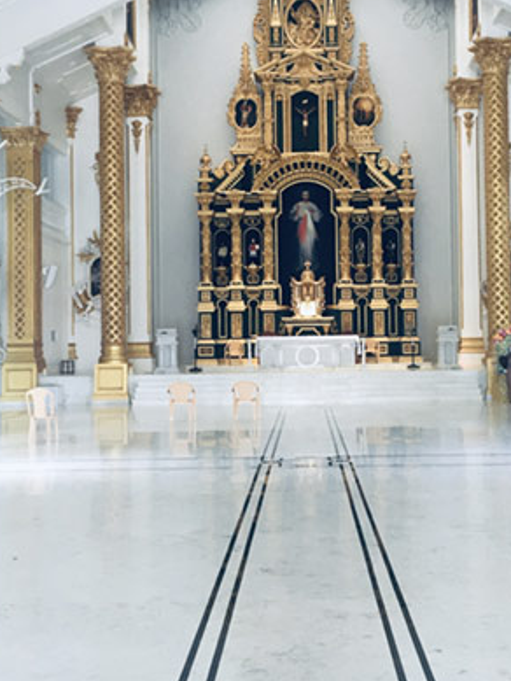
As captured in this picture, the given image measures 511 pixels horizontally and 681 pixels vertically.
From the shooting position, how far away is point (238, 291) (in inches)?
949

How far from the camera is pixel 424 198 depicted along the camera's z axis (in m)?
25.1

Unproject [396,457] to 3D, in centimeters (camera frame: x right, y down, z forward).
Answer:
(117, 97, 893)

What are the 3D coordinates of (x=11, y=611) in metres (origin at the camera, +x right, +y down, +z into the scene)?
(-0.88, 0.98, 3.97)

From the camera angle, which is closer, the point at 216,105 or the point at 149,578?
the point at 149,578

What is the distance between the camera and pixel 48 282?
73.9ft

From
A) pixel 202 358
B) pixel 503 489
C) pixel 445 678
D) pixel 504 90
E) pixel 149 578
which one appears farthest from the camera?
pixel 202 358

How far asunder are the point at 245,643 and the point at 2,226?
17224 mm

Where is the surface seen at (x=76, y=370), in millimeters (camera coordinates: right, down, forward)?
(-3861, 634, 23508)

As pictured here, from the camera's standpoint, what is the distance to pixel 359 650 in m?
3.40

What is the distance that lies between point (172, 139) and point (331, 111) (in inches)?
149

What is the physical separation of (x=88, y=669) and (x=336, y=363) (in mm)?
19255

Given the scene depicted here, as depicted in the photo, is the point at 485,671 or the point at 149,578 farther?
the point at 149,578

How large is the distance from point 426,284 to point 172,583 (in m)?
21.1

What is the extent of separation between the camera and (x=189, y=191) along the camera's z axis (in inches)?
993

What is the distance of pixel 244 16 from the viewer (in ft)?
83.3

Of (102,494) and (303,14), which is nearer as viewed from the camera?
(102,494)

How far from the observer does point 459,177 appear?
75.3 ft

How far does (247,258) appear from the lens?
2465 centimetres

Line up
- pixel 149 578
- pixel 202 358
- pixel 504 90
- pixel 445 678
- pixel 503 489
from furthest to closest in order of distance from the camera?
1. pixel 202 358
2. pixel 504 90
3. pixel 503 489
4. pixel 149 578
5. pixel 445 678

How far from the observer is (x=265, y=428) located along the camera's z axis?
12.5 meters

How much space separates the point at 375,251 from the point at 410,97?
3988mm

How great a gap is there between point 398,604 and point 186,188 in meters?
21.9
